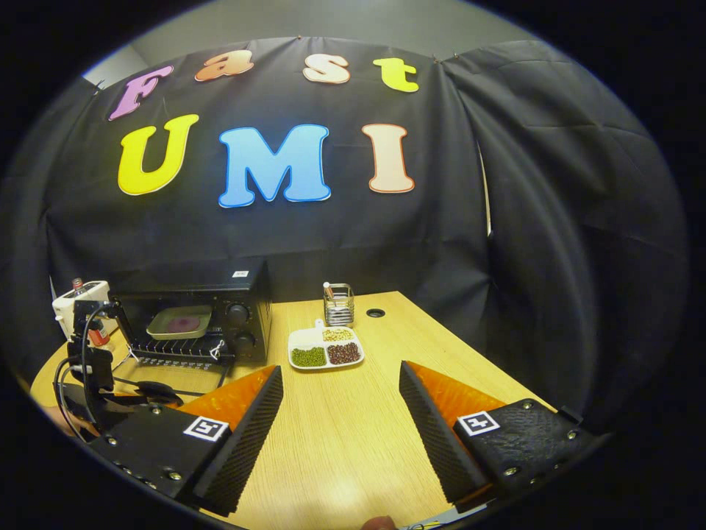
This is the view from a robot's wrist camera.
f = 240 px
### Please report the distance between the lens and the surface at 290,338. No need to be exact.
0.49 meters

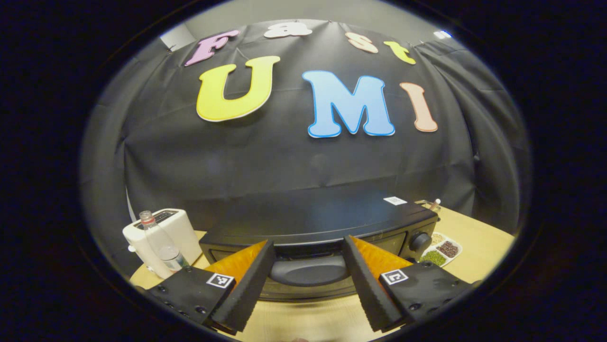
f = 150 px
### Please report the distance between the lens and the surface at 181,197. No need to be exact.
0.47 meters

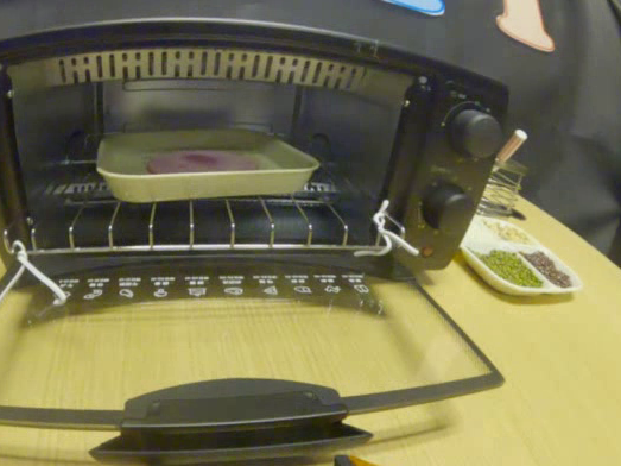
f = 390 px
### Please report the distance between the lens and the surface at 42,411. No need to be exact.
0.11 meters

